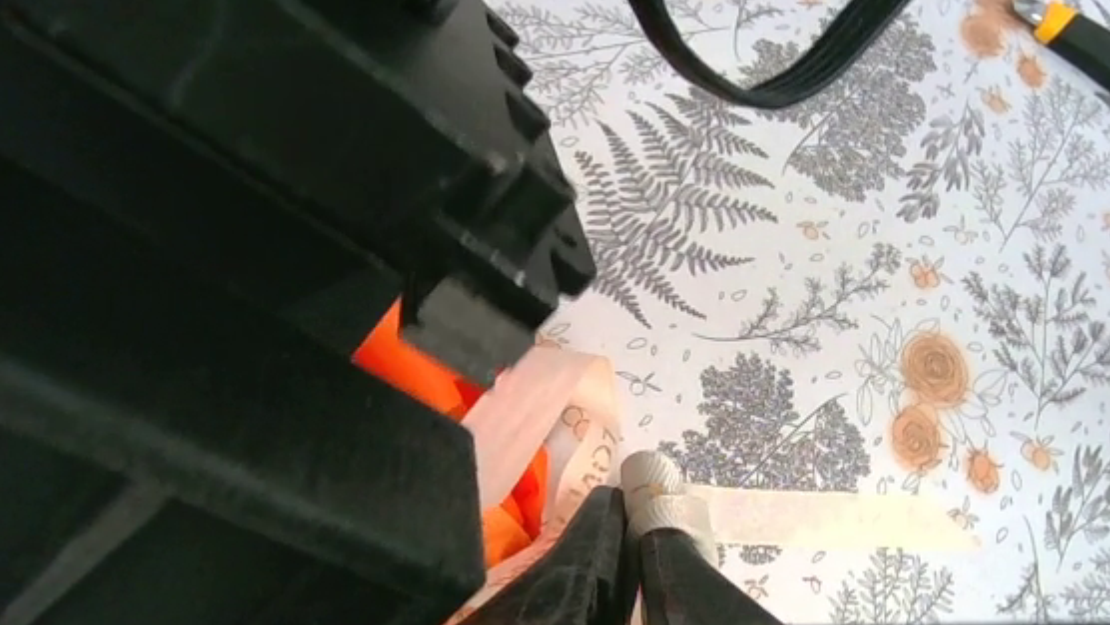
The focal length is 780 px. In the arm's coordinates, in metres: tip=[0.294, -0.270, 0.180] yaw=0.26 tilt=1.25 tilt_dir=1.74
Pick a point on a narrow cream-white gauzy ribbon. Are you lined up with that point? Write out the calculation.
Narrow cream-white gauzy ribbon: pixel (554, 382)
Going straight down, the gripper lands at: (629, 507)
Error right in the image ≈ 0.002 m
Error up in the image ≈ 0.073 m
Image right, in the arm's axes = (cos(yaw), sin(yaw)) = (cos(0.26), sin(0.26)) = (0.966, 0.257)
Image up, in the arm's axes = (-sin(yaw), cos(yaw)) = (-0.257, 0.966)
Move = error right · image right + error up · image up = 0.002 · (0.966, 0.257) + 0.073 · (-0.257, 0.966) = (-0.017, 0.071) m
New position = tip + move = (0.294, -0.270) + (-0.017, 0.071) = (0.277, -0.199) m
Length of the move = √((-0.017)² + 0.071²) = 0.073 m
Lined up (within 0.02 m)? 0.073 ≥ 0.02, so no
